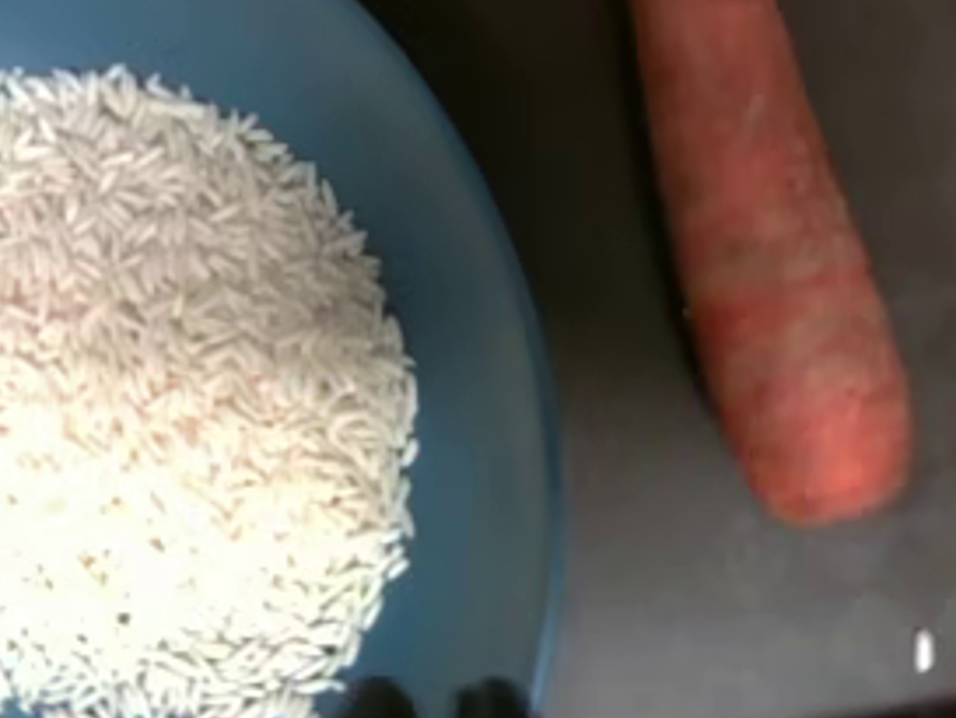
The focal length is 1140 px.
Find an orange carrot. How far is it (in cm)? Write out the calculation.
Location: (775, 274)
Edge pixels: (654, 133), (805, 86)
Apparent size = √((805 - 654)² + (133 - 86)²) = 158 px
Real size ≈ 2.3 cm
Depth = focal length · real size / apparent size = 1140 · 2.3 / 158 = 16.6 cm
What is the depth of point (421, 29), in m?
0.197
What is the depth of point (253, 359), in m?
0.189
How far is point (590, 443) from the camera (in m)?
0.193
